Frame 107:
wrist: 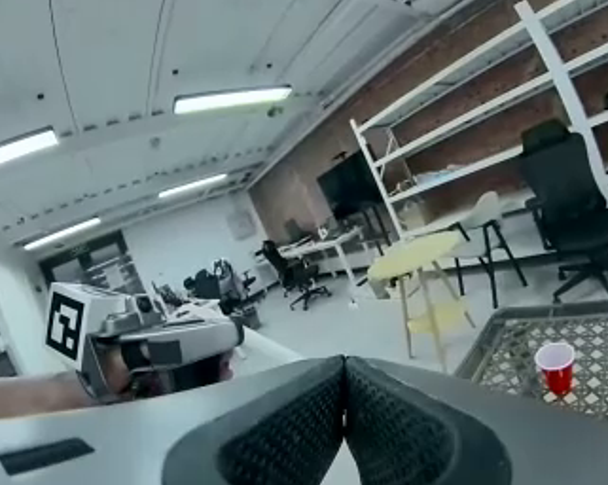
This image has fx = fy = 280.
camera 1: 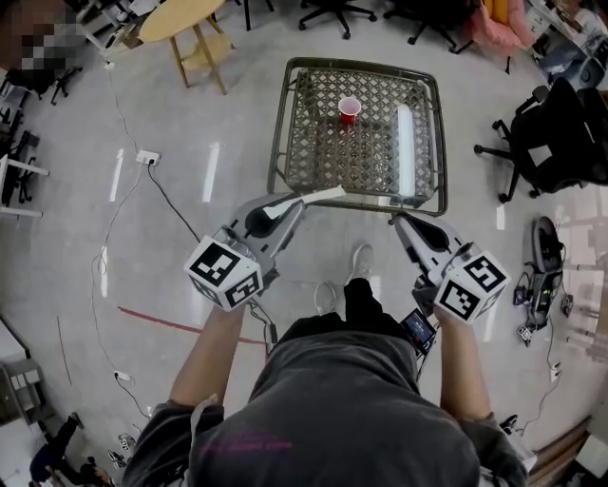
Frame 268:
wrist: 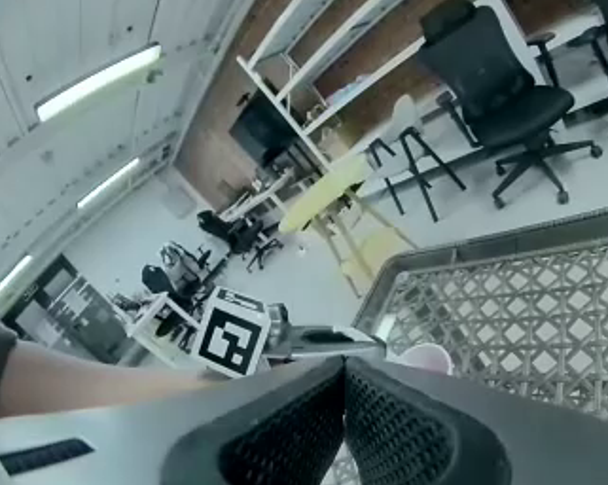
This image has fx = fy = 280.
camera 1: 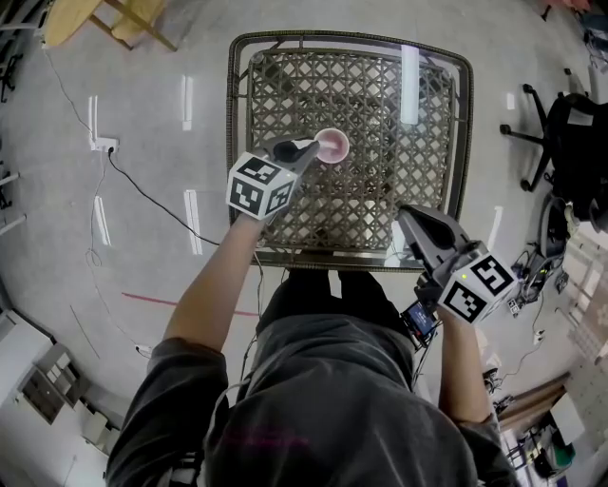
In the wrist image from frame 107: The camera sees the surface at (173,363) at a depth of 0.2 m.
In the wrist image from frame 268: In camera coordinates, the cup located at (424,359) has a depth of 0.3 m.
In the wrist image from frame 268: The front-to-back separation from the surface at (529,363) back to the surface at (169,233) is 5.3 m.
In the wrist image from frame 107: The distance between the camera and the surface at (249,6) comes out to 1.9 m.
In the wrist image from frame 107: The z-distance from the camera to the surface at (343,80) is 3.7 m.
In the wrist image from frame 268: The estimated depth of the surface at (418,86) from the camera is 2.2 m.
